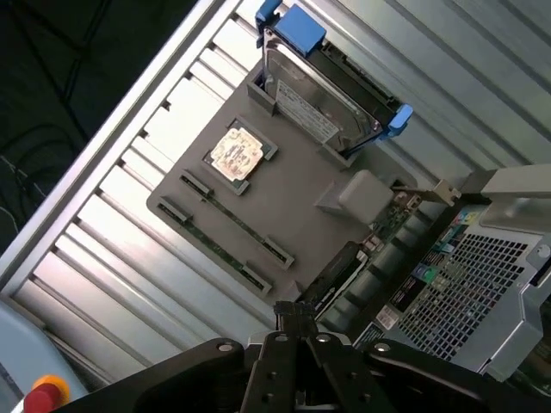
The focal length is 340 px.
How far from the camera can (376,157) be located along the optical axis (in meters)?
0.363

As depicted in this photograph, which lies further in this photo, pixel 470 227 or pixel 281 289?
pixel 281 289

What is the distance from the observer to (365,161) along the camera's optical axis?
0.362 m

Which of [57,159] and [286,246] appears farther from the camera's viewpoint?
[57,159]

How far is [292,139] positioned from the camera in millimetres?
359

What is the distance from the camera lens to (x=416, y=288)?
0.332m

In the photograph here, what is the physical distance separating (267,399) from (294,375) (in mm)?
11

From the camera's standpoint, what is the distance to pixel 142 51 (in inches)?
43.80

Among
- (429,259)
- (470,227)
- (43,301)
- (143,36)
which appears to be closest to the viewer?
(470,227)

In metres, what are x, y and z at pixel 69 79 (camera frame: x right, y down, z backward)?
(-0.679, -0.435, -1.110)

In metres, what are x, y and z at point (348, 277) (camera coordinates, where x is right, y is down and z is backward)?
(0.064, 0.058, -0.293)

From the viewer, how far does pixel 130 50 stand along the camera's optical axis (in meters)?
1.108

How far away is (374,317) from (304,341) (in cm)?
27.4

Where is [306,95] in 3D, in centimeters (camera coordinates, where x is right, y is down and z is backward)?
(2.4, -8.5, -25.1)

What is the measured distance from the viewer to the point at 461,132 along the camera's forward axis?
14.62 inches

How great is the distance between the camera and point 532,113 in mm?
370

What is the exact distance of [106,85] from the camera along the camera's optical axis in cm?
111.3

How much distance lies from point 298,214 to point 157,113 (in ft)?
0.613

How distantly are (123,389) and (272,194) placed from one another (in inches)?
11.36

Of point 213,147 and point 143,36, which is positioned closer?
point 213,147

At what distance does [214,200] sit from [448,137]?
264 mm

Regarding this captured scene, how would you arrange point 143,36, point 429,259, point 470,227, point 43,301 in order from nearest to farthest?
point 470,227 → point 429,259 → point 43,301 → point 143,36

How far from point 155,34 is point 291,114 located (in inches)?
39.92
